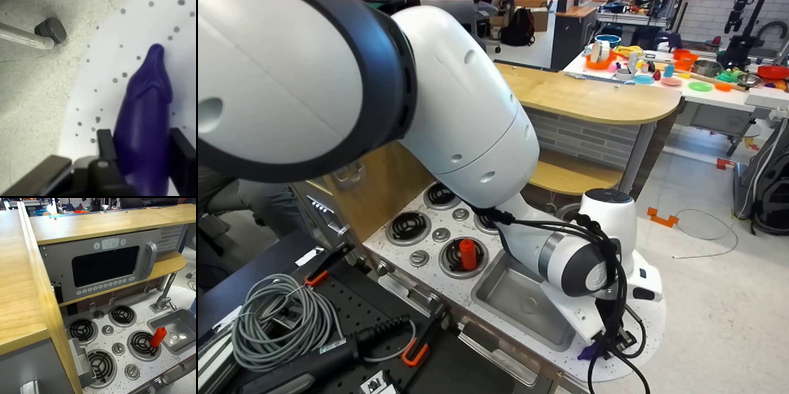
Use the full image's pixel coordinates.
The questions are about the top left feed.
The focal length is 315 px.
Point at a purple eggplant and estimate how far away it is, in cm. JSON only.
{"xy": [144, 124], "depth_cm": 15.0}
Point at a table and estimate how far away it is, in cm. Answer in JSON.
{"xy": [195, 71], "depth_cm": 16.4}
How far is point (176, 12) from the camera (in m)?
0.159
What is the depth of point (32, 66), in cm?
79.3
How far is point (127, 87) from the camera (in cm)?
16.1
